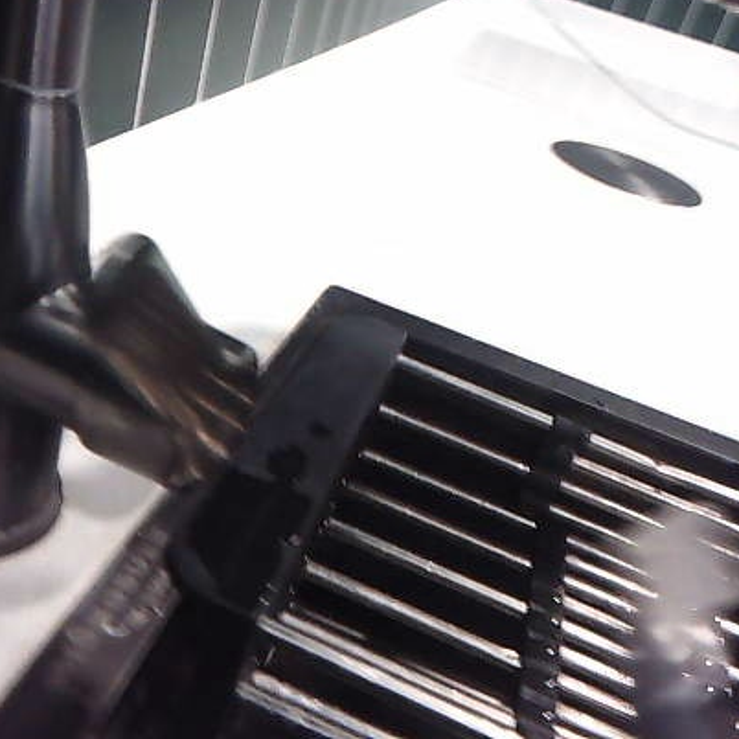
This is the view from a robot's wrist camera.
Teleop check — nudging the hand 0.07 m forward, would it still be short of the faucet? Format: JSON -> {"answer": true}
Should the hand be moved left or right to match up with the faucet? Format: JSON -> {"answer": "left"}
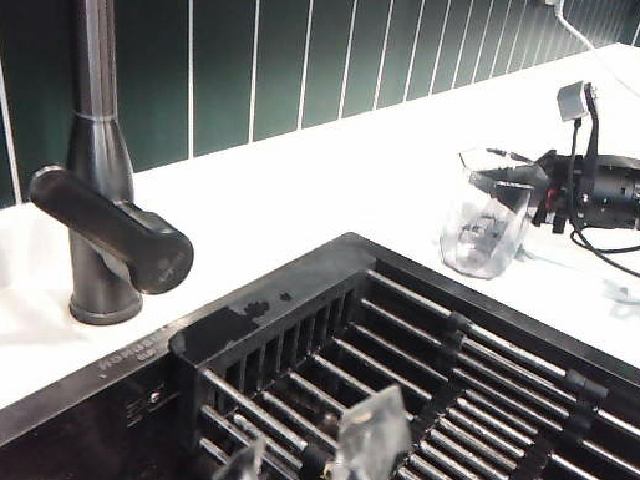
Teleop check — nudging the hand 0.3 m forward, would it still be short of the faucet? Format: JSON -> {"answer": false}
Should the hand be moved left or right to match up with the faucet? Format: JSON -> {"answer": "left"}
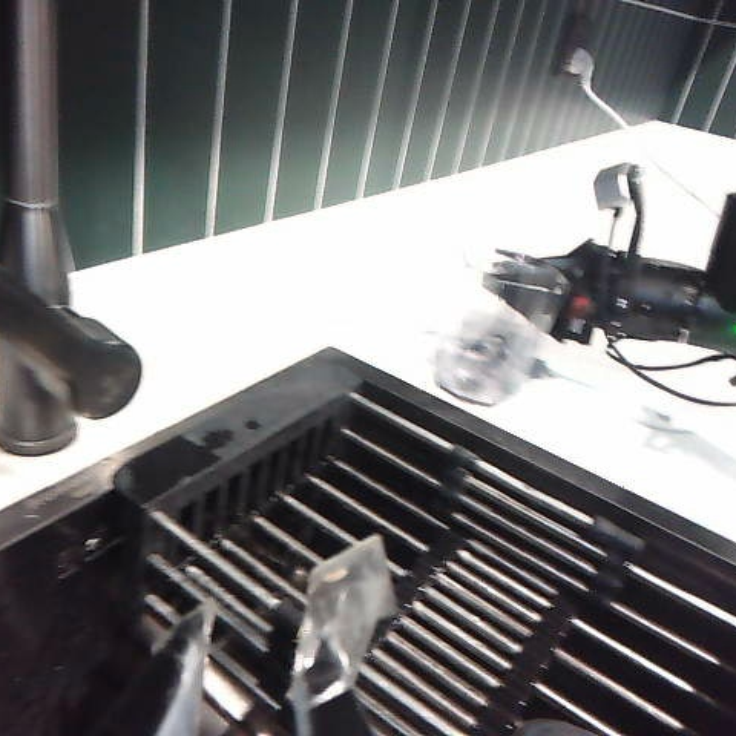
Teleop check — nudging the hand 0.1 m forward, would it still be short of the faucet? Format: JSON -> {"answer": true}
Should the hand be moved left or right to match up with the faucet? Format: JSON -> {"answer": "left"}
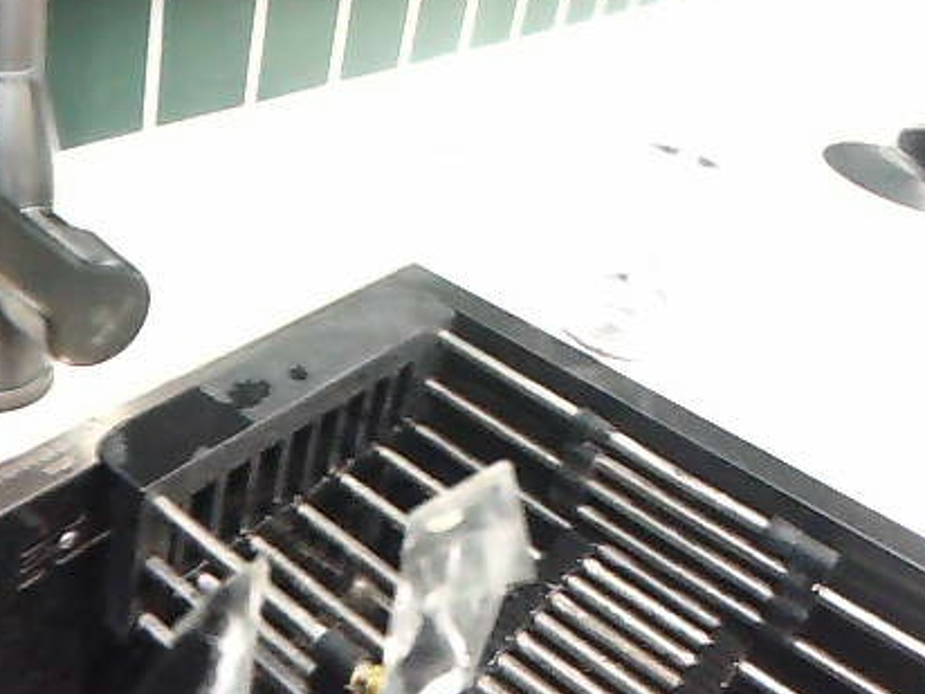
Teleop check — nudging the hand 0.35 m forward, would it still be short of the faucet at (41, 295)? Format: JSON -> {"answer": false}
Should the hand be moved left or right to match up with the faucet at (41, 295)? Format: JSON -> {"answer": "left"}
